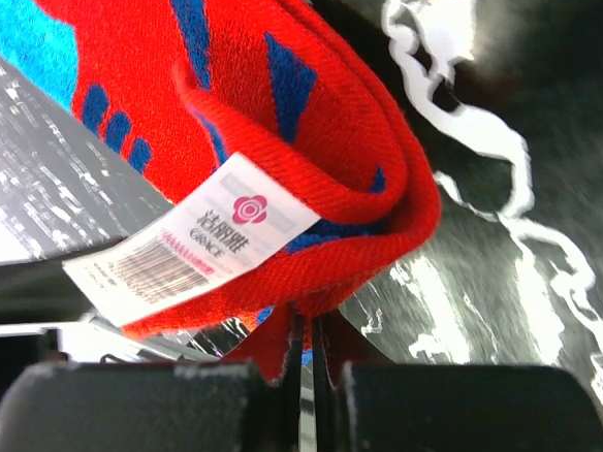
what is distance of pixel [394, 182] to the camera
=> About 4.0 inches.
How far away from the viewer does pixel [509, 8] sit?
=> About 3.4 inches.
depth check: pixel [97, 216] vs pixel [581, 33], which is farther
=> Pixel [97, 216].
